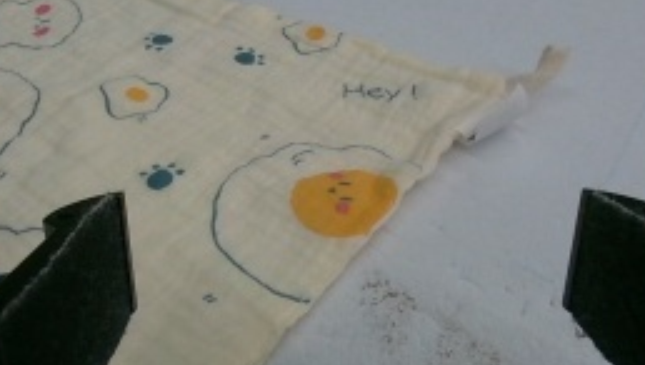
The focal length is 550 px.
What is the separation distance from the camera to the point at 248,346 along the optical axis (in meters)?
0.157

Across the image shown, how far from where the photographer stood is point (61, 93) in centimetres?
23.7

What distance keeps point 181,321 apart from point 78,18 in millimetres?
197

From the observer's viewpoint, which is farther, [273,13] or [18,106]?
[273,13]

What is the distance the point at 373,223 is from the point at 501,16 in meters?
0.162

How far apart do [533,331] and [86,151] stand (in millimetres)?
174

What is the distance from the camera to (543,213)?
19.7 cm

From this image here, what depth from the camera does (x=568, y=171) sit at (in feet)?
0.694

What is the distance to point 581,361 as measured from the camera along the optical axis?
0.158 m

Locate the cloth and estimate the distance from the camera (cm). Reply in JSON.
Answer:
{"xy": [73, 98], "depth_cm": 23.5}

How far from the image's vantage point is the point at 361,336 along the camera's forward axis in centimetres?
16.0

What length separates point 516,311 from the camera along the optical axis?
168mm

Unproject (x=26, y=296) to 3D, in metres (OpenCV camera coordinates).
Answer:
(-0.037, 0.014, 0.066)

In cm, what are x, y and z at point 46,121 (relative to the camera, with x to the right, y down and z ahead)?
(-11.7, -2.6, 22.5)

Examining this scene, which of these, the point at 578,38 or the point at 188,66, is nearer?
the point at 188,66

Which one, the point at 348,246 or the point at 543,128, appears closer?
the point at 348,246

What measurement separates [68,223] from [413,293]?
11.5 cm

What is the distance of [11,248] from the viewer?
17.8 cm
